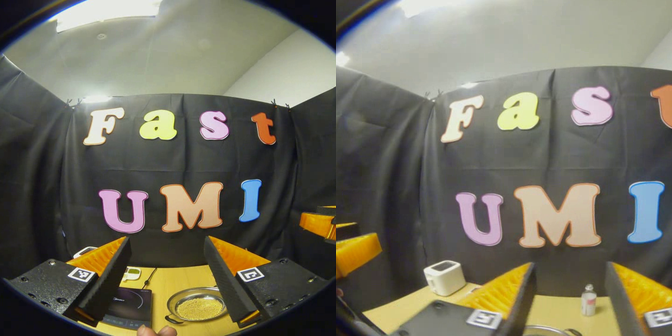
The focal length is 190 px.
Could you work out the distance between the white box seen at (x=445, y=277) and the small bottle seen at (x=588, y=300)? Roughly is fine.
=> 675 millimeters
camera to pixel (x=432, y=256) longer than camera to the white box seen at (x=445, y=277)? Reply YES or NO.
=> YES
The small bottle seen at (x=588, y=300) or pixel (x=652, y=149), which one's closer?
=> the small bottle seen at (x=588, y=300)
